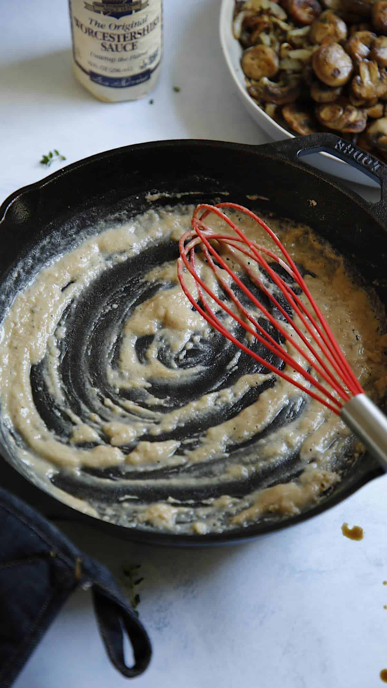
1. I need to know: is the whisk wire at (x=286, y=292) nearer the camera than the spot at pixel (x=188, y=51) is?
Yes.
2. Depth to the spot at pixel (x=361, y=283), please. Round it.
0.61 m.
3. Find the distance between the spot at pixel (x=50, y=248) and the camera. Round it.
0.62 m.
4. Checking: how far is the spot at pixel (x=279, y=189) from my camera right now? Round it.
0.62 m.
